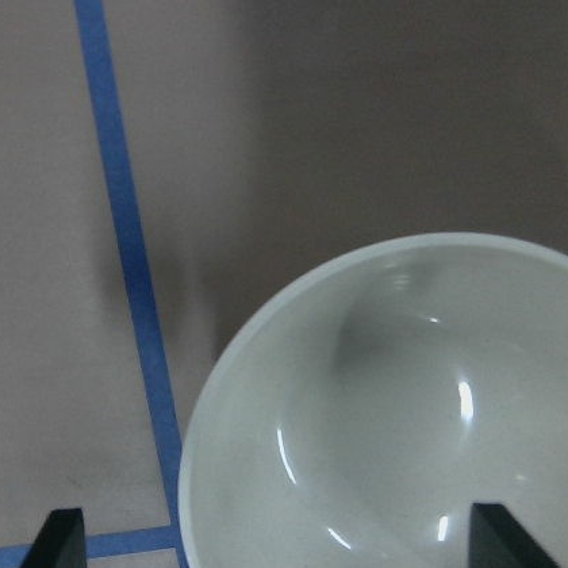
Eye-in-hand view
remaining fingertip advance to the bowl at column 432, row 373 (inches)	3.4
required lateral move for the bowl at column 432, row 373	right
